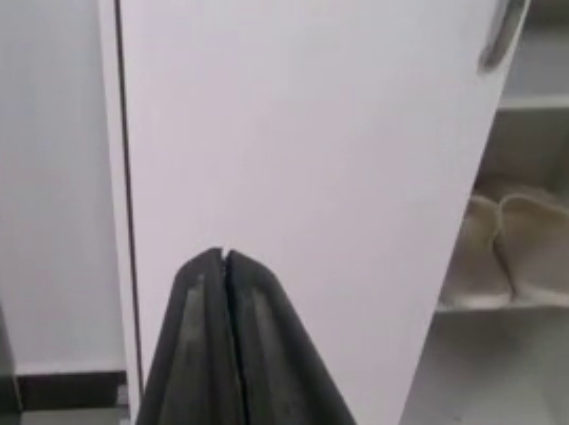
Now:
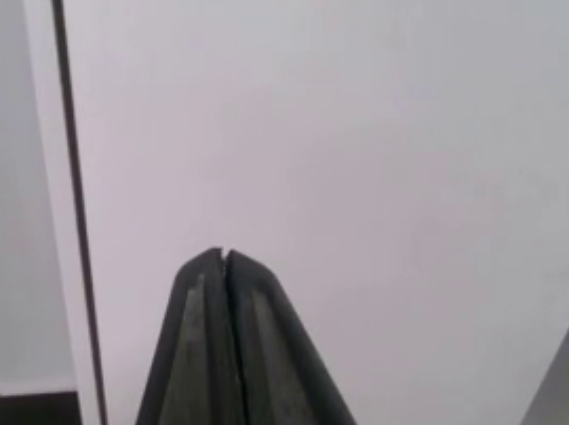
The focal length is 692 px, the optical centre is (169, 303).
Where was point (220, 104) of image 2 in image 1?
[212, 200]
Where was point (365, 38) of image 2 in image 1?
[288, 170]
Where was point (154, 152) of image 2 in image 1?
[177, 223]
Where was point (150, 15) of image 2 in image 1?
[176, 159]
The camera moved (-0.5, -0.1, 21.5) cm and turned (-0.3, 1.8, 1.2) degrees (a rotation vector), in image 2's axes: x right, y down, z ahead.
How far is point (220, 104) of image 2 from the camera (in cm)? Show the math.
Same point in image 1: (212, 200)
Lens distortion: small
Without the rotation = (212, 200) rotated by (0.3, -1.8, -1.2) degrees = (188, 196)
Shift in y = 196 − 104 = 92 px
Pixels from centre = 196 − 303 = -107 px
Depth = (focal length × move down − pixels from centre × move ahead) ÷ shift = (692 × (-0.1) − (-107) × 21.5) ÷ 92 = (-69.2 − (-2300.5)) ÷ 92 = 2231.3 ÷ 92 = 24.3 cm
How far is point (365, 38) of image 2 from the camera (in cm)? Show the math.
Same point in image 1: (288, 170)
Lens distortion: small
Without the rotation = (288, 170) rotated by (0.3, -1.8, -1.2) degrees = (263, 165)
Shift in y = 165 − 38 = 127 px
Pixels from centre = 165 − 303 = -138 px
Depth = (focal length × move down − pixels from centre × move ahead) ÷ shift = (692 × (-0.1) − (-138) × 21.5) ÷ 127 = (-69.2 − (-2967)) ÷ 127 = 2897.8 ÷ 127 = 22.8 cm
